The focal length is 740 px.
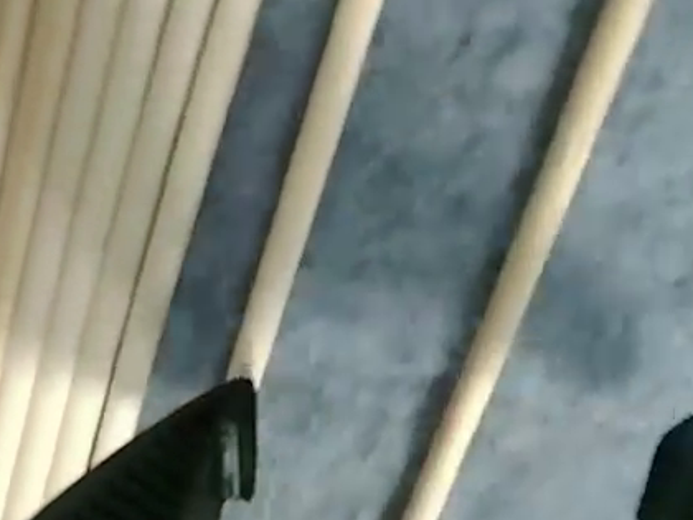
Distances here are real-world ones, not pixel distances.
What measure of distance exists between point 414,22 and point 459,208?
0.094ft

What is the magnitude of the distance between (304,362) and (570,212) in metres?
0.049

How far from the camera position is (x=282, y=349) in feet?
0.405

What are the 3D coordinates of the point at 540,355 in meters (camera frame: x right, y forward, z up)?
(0.032, 0.127, -0.016)

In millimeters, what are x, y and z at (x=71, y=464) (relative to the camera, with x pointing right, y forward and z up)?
(-47, 124, -35)

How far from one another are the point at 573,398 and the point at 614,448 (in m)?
0.013

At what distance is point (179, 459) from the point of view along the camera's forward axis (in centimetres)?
10.1

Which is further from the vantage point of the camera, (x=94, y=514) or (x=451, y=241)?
(x=451, y=241)

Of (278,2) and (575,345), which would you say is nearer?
(278,2)

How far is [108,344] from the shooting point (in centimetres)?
12.0

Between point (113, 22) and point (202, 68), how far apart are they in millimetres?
14

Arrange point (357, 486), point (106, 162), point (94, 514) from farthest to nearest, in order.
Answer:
point (357, 486), point (106, 162), point (94, 514)

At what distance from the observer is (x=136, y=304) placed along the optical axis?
0.119 meters

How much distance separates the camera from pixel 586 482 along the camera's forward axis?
136 millimetres

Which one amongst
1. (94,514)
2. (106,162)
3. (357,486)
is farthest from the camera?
(357,486)

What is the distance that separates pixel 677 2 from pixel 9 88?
9.6 cm

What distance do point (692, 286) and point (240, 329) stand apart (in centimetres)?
7.3

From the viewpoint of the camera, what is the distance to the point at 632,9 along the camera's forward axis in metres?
0.107

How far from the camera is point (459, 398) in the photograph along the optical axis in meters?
0.127

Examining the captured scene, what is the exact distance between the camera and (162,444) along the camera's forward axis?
102 mm

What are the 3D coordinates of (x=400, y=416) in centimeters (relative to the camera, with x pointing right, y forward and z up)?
(0.9, 12.9, -2.7)

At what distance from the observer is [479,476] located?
0.440 feet

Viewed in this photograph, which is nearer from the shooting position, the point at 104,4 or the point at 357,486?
the point at 104,4
